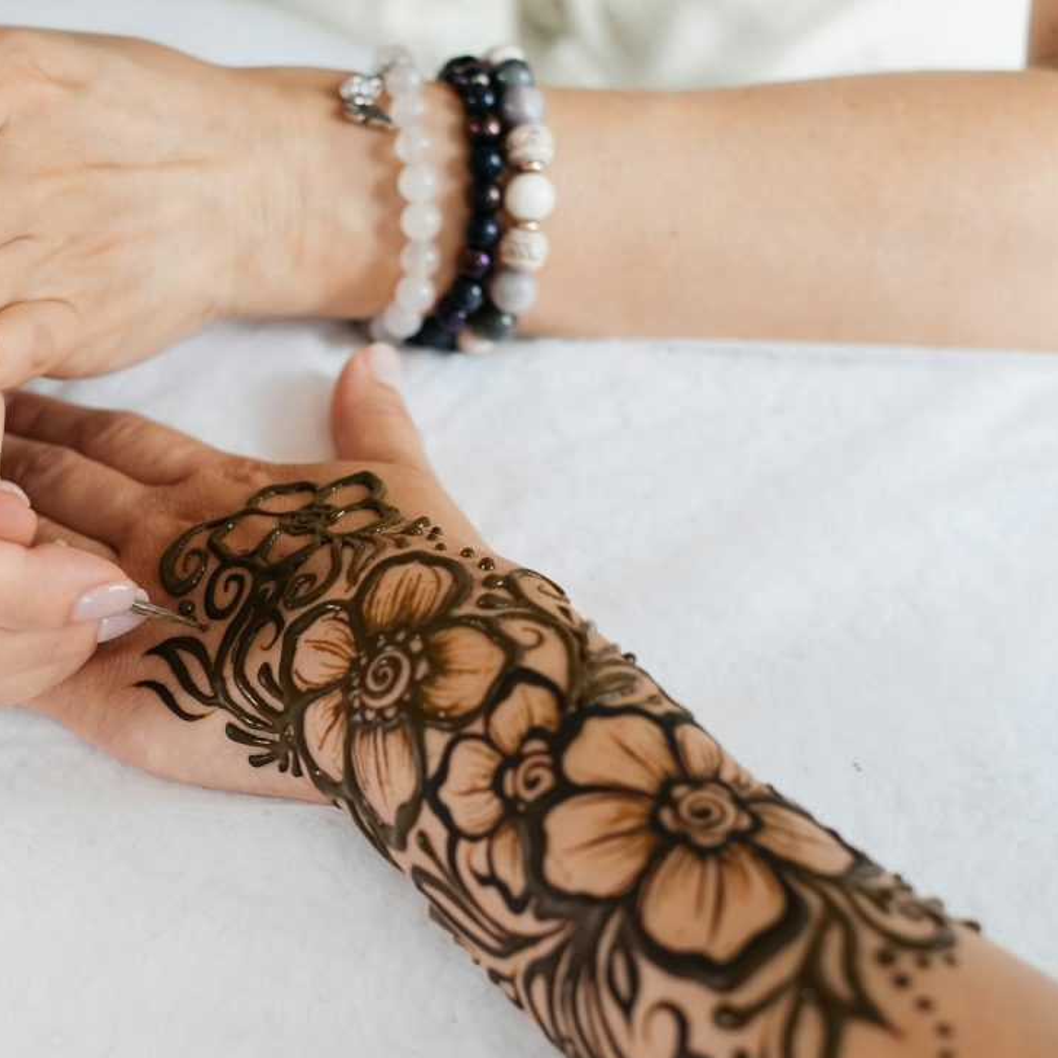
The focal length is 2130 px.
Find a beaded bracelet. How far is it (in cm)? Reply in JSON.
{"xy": [517, 204], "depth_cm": 47.7}
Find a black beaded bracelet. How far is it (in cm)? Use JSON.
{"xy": [491, 203], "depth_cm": 47.9}
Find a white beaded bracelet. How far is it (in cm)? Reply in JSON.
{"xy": [414, 201], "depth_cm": 48.1}
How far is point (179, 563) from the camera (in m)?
0.430
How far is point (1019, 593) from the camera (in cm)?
43.0
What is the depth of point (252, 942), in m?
0.388
